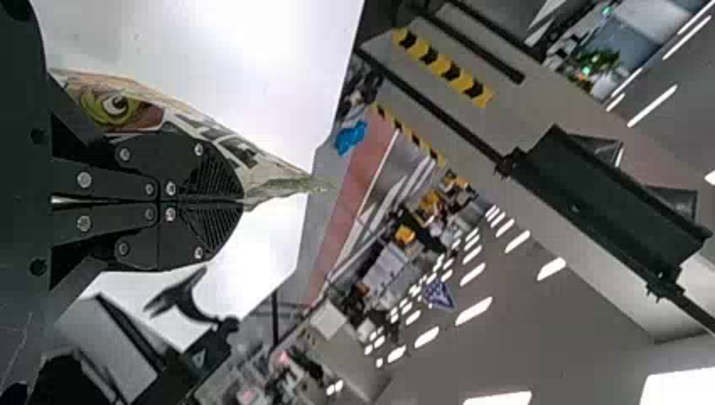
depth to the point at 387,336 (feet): 28.4
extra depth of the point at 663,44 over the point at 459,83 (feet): 29.7
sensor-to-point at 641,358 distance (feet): 8.2
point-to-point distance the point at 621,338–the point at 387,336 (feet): 20.9
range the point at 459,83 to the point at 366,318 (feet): 24.4
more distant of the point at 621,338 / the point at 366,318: point at 366,318
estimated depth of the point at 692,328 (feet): 7.4
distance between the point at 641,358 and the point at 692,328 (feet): 1.3
